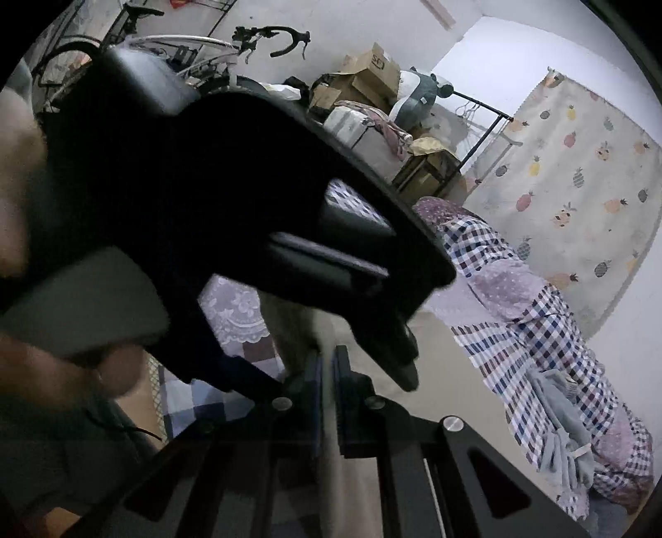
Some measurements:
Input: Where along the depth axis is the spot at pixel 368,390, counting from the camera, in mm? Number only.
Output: 96
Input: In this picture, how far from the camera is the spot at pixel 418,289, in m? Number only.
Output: 0.082
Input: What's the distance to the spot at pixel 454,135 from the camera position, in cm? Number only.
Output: 135.4
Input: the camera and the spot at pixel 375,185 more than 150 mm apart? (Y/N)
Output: N
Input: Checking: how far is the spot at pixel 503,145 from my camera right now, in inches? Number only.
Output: 45.0
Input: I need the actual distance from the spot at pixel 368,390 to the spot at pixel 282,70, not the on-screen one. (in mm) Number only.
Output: 1838
